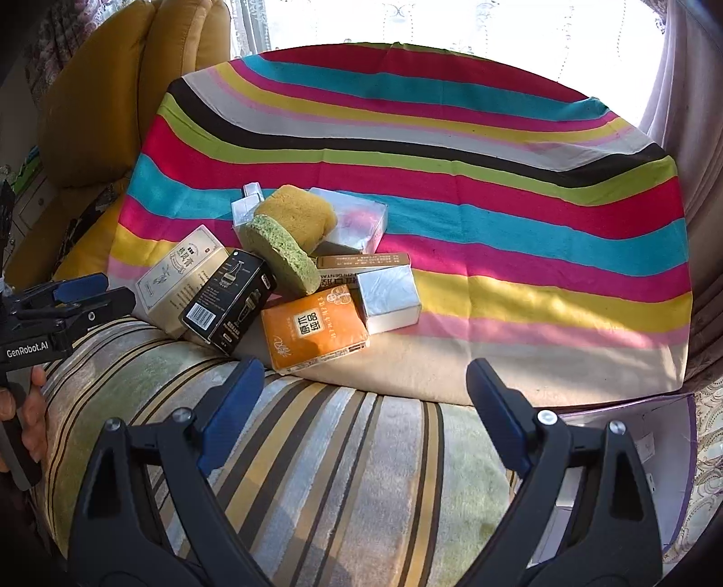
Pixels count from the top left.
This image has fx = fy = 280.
Along the camera's viewing axis, the striped cloth near (497, 217) is 0.302 metres out.
Pixel (523, 244) is at a depth of 0.278 metres.
The camera is separated from the striped cushion near (326, 456) by 0.123 metres.
The range offset of pixel (376, 151) beyond pixel (411, 206) is 0.076 metres.
